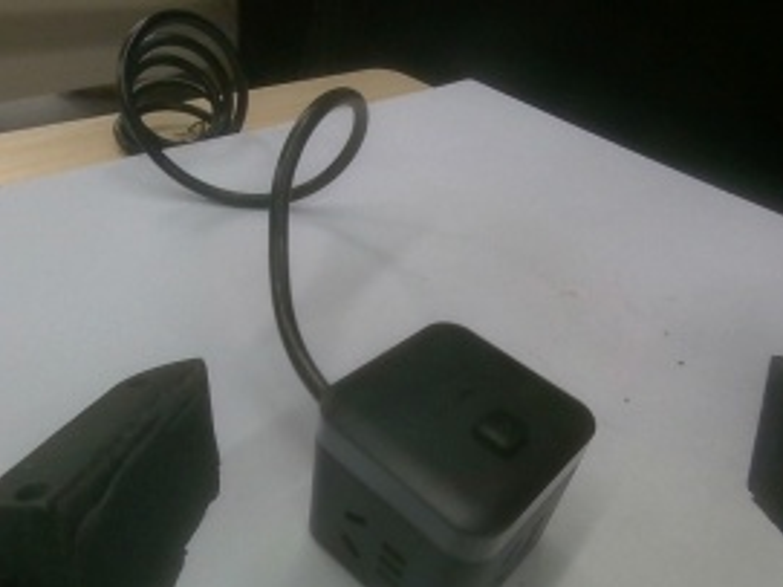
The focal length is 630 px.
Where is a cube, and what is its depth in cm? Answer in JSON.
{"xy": [452, 469], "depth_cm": 15.0}
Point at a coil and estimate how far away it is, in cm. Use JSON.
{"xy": [177, 79], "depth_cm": 40.9}
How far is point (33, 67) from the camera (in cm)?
131.7
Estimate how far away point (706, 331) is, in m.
0.322
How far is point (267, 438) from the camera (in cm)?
22.1
